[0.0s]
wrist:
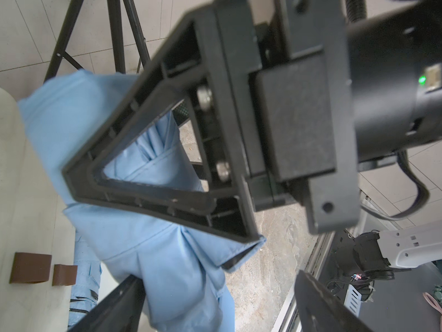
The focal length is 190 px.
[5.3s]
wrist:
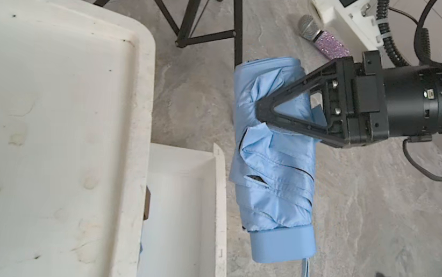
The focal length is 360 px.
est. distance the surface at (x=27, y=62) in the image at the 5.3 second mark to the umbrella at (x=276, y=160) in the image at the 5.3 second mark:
0.206 m
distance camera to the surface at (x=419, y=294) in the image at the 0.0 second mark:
0.538 m
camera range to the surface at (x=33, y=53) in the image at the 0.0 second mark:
0.387 m
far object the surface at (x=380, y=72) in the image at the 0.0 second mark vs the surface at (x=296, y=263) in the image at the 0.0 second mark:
the surface at (x=296, y=263) in the image at the 0.0 second mark
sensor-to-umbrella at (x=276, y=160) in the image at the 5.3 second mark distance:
0.314 m
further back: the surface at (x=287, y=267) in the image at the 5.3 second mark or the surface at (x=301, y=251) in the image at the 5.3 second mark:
the surface at (x=287, y=267) in the image at the 5.3 second mark
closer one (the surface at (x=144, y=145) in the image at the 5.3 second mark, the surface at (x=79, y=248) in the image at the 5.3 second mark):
the surface at (x=79, y=248) in the image at the 5.3 second mark
